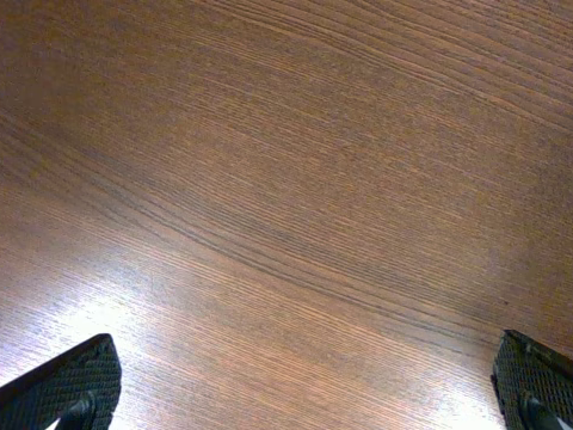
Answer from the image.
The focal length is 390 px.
Is the spot at pixel [339, 364] more in the foreground than the spot at pixel [547, 137]?
No
Identify whichever of the spot at pixel [20, 295] and the spot at pixel [96, 343] lies farther from the camera.
The spot at pixel [20, 295]
Judge whether the spot at pixel [188, 259] lies more than 60 cm away from the camera.
No
Measure the straight-line distance from the spot at pixel [20, 295] to the spot at pixel [547, 137]. Report lengths in centimetres. A rough figure will do.
42 cm
Straight-line distance, the spot at pixel [188, 259] to the spot at pixel [108, 330]? Report lengths in centimetres. A rough figure will do.
10 cm
Can you estimate how far the spot at pixel [191, 238] is from the spot at pixel [96, 343]? Report lengths in centimetres. A rough figure will do.
21 cm
Guess how far the spot at pixel [191, 238] is from the lens. Report lengths in centimetres. A rough figure will do.
30 cm
Need depth of the spot at pixel [108, 330] from the camera. Report lengths in centimetres. A rough figure will do.
33 cm
